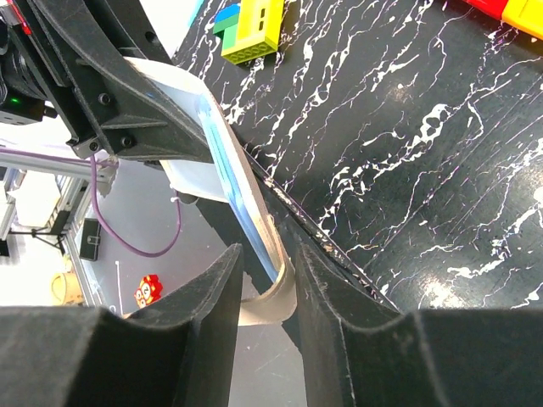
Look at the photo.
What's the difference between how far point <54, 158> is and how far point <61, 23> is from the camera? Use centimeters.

approx. 56.6 centimeters

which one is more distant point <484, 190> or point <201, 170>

point <484, 190>

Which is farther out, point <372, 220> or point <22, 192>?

point <22, 192>

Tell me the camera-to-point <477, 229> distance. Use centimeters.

approx. 32.8 centimeters

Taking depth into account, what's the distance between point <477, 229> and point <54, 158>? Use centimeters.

approx. 80.8 centimeters

